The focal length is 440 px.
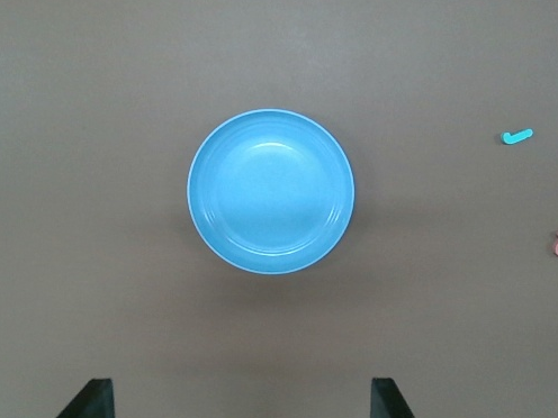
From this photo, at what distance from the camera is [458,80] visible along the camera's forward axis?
0.505 meters

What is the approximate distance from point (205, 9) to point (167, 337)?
16.43 inches

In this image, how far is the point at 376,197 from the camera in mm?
536

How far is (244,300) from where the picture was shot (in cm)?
56.9

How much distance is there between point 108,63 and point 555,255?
592 millimetres

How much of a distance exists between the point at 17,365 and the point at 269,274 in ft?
1.278

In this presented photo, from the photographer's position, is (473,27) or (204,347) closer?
(473,27)

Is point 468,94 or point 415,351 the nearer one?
point 468,94

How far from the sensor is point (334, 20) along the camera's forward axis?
0.499 m

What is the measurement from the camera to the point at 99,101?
1.731 feet

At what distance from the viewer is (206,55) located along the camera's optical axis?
20.18 inches

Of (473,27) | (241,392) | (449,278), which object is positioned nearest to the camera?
(473,27)

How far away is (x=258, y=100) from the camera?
1.706 feet

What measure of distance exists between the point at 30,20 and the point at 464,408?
0.739 metres

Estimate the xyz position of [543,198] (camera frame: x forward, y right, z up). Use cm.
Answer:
(52.6, 31.8, 1.3)

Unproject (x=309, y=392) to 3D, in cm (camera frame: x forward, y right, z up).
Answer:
(59.1, 4.2, -25.3)

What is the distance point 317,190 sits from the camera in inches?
20.92

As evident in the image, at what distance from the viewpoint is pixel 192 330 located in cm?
58.1

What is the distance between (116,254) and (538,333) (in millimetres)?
557

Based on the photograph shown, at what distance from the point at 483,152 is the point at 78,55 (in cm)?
49.4

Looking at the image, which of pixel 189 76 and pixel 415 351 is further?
pixel 415 351

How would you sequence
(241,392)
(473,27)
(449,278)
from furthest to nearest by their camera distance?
(241,392)
(449,278)
(473,27)

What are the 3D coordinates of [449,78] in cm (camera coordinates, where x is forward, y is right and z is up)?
(50.5, 19.5, 15.0)
